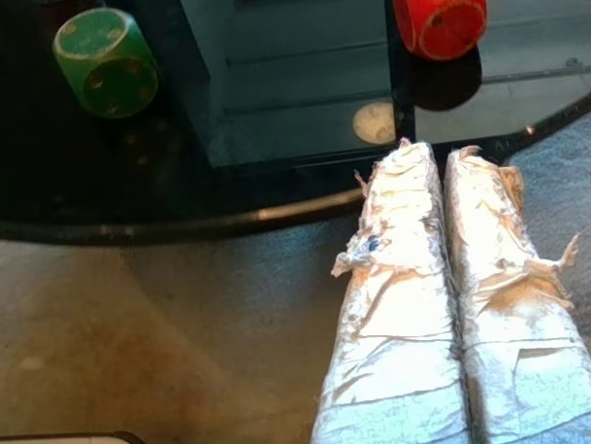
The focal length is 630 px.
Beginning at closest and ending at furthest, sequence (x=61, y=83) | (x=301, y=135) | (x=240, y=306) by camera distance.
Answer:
1. (x=301, y=135)
2. (x=61, y=83)
3. (x=240, y=306)

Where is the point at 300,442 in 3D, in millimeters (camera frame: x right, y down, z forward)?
(7, 248, 706)

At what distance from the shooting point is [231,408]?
2.436 ft

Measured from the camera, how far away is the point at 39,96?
432mm

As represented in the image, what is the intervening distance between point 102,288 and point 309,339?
0.965 ft

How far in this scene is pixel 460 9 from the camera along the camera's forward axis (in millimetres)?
350

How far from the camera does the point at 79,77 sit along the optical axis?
375 mm

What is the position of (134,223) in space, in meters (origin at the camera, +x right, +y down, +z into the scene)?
(-0.088, 0.001, 0.360)

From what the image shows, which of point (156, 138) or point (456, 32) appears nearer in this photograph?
point (456, 32)

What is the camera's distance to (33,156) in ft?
1.317

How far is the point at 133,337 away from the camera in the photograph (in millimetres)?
820

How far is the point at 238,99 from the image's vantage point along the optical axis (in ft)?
1.316

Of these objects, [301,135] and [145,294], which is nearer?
[301,135]

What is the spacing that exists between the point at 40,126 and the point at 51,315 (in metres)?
0.504

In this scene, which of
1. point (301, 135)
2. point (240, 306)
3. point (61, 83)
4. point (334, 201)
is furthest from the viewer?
point (240, 306)

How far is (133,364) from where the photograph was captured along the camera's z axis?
79.9 centimetres

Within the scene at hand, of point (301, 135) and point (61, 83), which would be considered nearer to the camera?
point (301, 135)

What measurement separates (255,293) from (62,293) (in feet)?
0.862

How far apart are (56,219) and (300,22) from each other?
204 millimetres

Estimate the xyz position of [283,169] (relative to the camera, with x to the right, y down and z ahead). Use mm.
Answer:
(-6, -30, 362)

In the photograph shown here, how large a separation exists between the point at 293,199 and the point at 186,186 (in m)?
0.065

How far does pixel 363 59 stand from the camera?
0.403 meters

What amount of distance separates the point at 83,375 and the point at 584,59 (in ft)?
2.240
